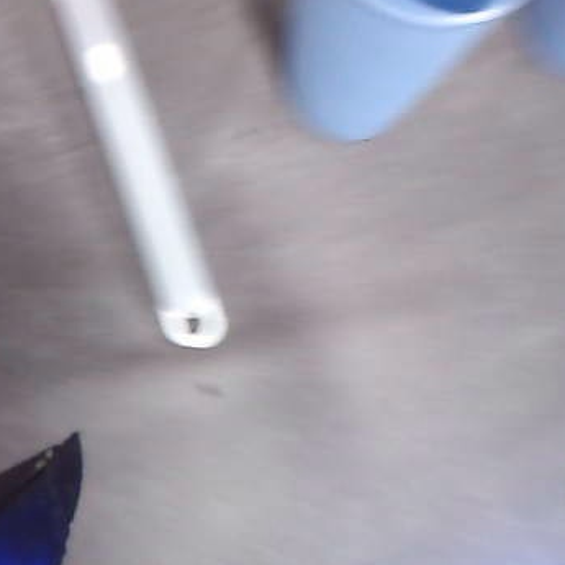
In this wrist-cam shot, is the brush handle @ [135, 162] right of the fingers? Return a boolean. -> false
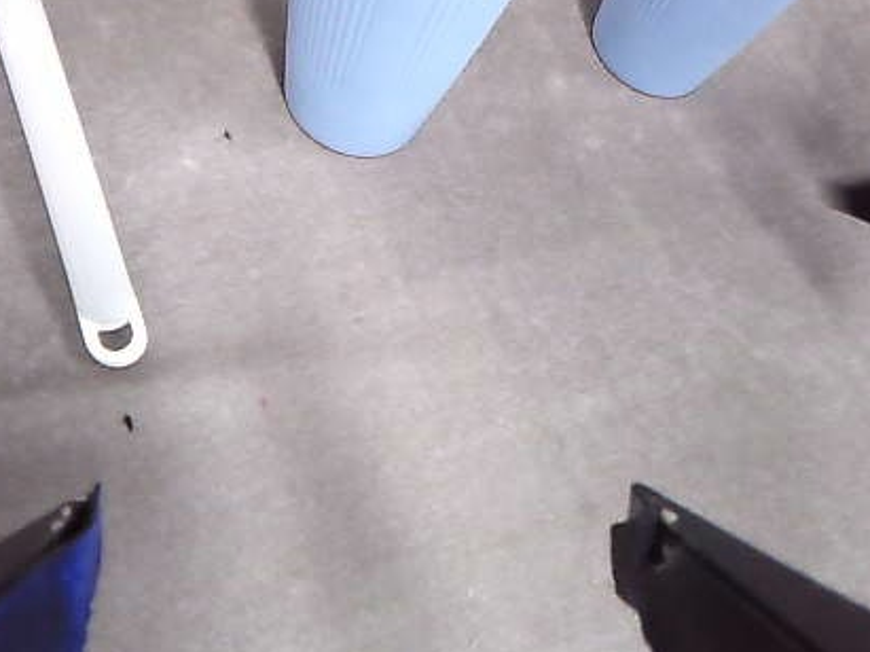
In this wrist-cam shot, is the brush @ [49, 134] right of the fingers? Return a boolean. -> false
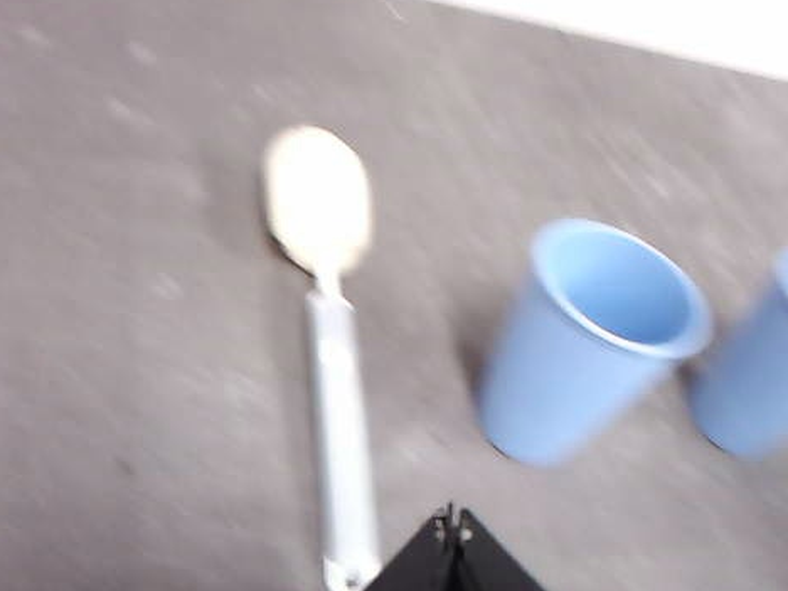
In this wrist-cam shot, is the brush @ [337, 416] right of the fingers? Return a boolean. -> false
